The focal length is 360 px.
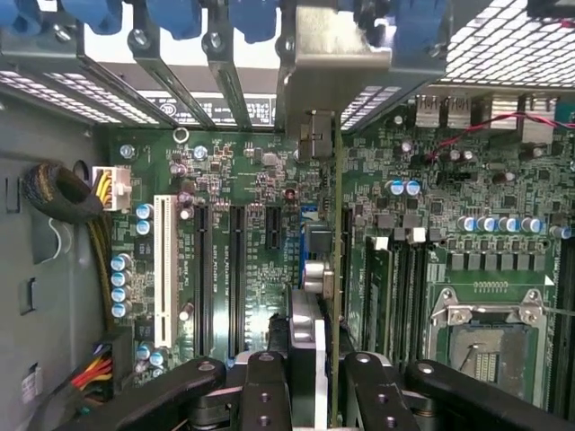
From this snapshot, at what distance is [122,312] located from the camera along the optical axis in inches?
7.90

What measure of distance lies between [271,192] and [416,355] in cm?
13.4

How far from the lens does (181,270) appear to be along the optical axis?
0.683 feet

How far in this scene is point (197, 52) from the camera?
0.10m

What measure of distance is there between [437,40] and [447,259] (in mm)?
151

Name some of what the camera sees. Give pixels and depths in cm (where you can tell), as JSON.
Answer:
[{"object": "gpu", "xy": [337, 233]}, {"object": "motherboard", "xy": [243, 180], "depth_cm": 20.7}]

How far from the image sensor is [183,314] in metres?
0.20

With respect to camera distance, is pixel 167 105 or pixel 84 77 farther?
pixel 167 105

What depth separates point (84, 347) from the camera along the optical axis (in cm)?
19.2

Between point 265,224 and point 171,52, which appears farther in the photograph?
point 265,224

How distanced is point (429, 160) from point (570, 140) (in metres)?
0.10

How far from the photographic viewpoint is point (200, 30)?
3.62 inches

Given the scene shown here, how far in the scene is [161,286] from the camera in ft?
0.64

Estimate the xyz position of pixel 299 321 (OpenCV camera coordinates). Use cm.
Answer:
(0.5, 3.6, 12.4)

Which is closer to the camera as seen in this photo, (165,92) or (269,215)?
(165,92)

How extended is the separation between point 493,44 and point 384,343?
0.533ft

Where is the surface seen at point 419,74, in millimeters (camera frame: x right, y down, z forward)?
(38, -42, 102)

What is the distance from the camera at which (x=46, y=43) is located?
0.10m
